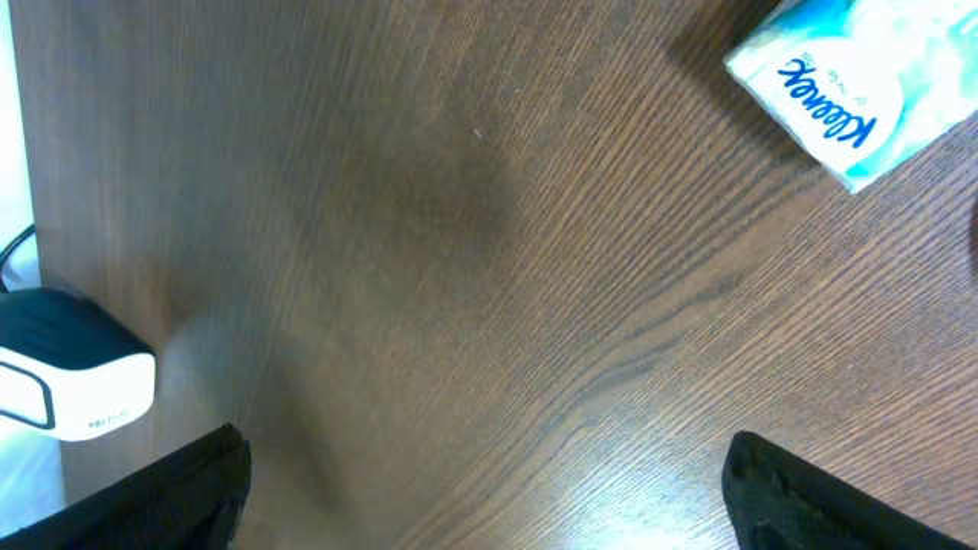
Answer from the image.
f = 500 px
To line up with the blue-and-white Kleenex pack near column 858, row 67, the gripper must shift right.
Judging by eye, the blue-and-white Kleenex pack near column 858, row 67 is 121 mm from the camera.
Judging by the wrist camera, the tool tip reaches alignment with the blue-and-white Kleenex pack near column 858, row 67 by moving up.
